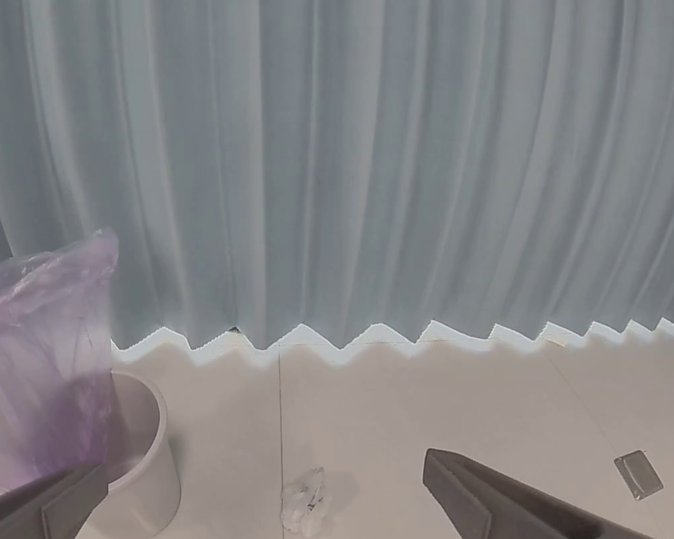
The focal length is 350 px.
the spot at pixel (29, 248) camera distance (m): 0.59
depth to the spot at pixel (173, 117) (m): 0.56
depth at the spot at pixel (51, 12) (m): 0.40
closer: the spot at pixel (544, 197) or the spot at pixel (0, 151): spot at pixel (0, 151)
